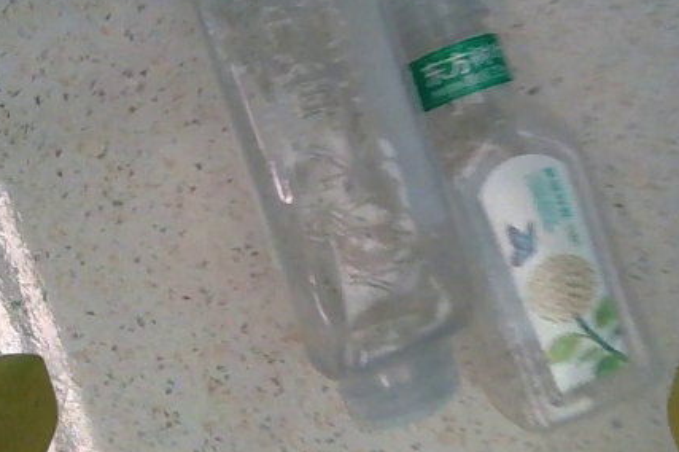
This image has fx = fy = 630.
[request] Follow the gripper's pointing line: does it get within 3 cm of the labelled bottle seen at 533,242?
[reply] nope
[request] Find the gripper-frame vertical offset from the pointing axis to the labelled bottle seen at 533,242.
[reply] It's 4.4 cm down in the gripper's frame.
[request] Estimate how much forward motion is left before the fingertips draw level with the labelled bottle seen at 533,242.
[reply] Around 10.2 cm forward.
